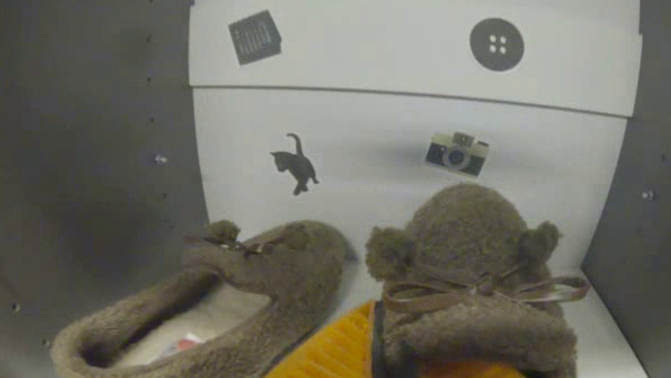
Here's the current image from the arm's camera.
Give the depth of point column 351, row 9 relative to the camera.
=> 22.3 centimetres, roughly.
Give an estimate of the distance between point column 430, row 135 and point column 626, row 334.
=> I'd say 23.7 centimetres.
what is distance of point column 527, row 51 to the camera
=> The camera is 21.0 centimetres from point column 527, row 51.
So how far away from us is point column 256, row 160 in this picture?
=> The camera is 28.6 centimetres from point column 256, row 160.
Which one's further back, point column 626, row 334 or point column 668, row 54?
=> I'd go with point column 626, row 334.
